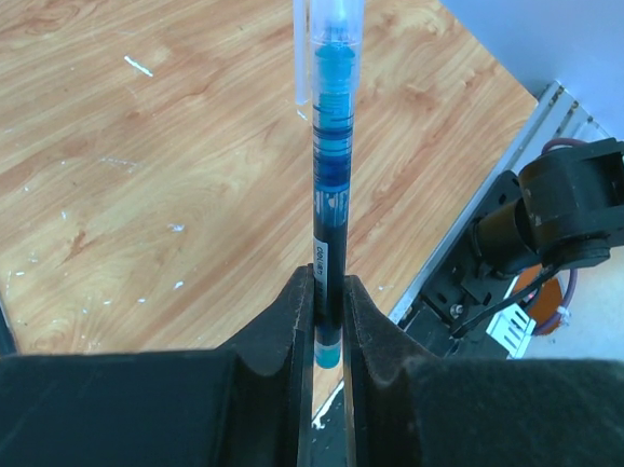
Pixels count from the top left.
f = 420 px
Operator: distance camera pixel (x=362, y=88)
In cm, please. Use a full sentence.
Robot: Pixel (x=362, y=88) appears at a camera distance of 43.2 centimeters.
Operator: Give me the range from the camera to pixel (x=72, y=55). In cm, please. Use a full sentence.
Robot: From where the picture was taken, pixel (x=72, y=55) is about 33.5 centimeters away.
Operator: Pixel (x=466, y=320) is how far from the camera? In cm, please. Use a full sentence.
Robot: Pixel (x=466, y=320) appears at a camera distance of 37.0 centimeters.
